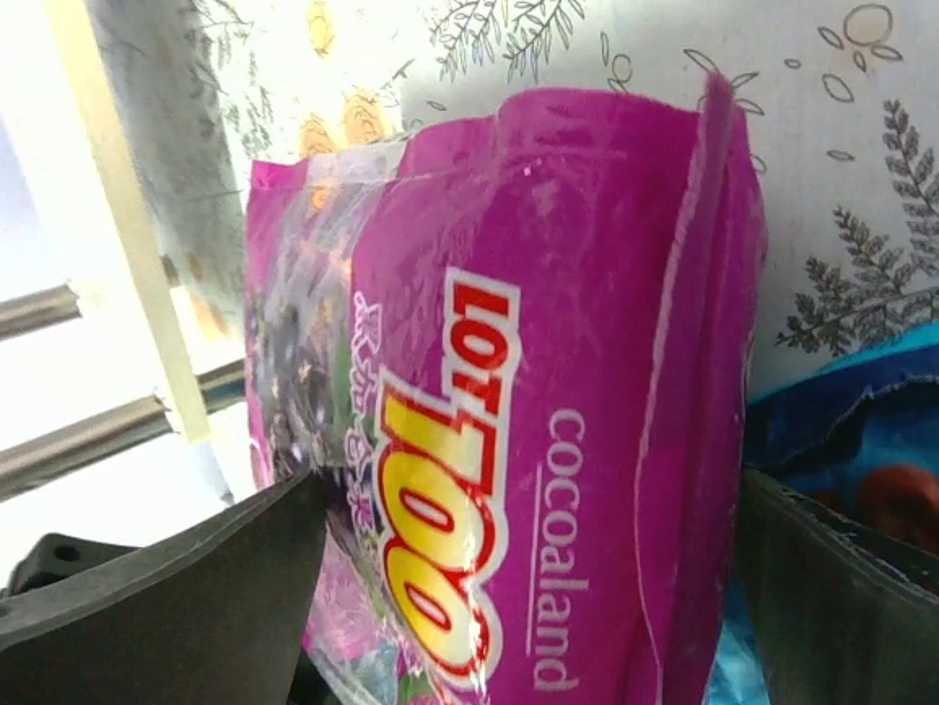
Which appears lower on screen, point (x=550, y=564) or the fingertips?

point (x=550, y=564)

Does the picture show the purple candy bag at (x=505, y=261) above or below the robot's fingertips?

above

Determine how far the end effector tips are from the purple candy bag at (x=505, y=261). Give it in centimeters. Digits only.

6.4

